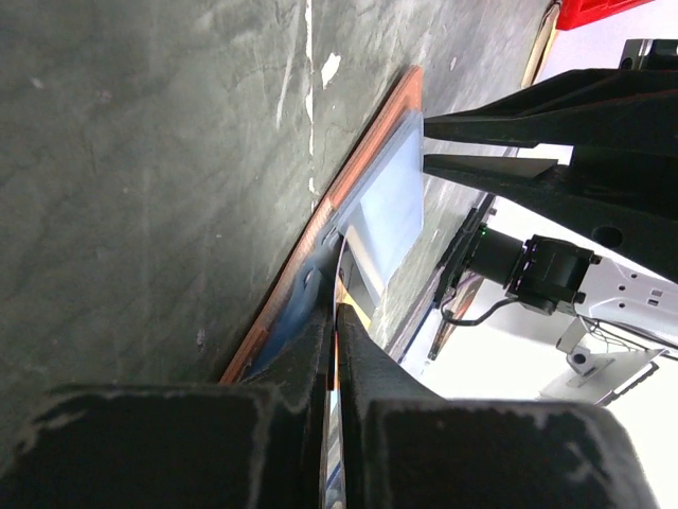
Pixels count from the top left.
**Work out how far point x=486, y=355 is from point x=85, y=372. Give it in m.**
About 1.301 m

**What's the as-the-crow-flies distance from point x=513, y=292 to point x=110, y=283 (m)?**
About 0.504 m

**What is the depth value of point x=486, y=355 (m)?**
About 1.244 m

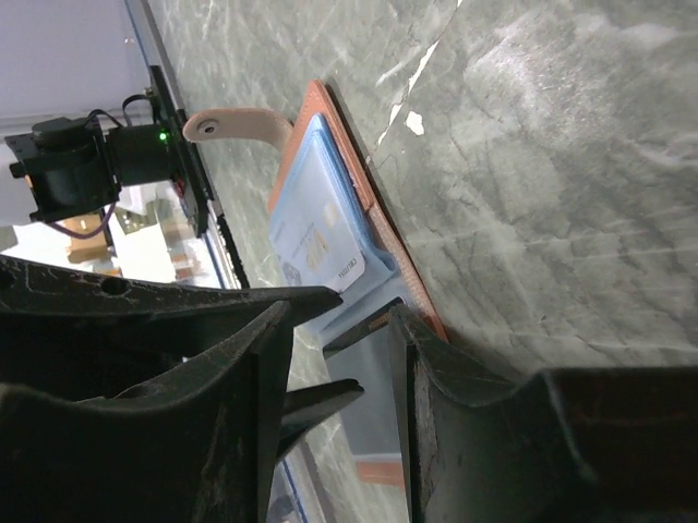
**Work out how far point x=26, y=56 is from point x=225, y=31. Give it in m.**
About 0.539 m

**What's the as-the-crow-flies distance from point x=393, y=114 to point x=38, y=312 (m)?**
About 0.130 m

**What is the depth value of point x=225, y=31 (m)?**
About 0.261 m

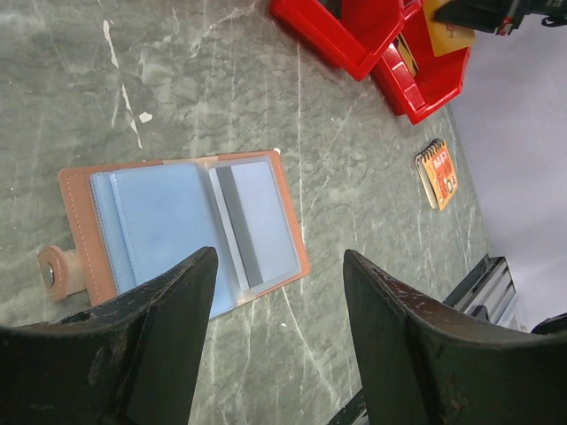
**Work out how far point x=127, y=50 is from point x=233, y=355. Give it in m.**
About 0.209 m

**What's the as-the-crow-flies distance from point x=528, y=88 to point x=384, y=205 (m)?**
About 0.406 m

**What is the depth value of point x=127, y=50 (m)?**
About 0.220 m

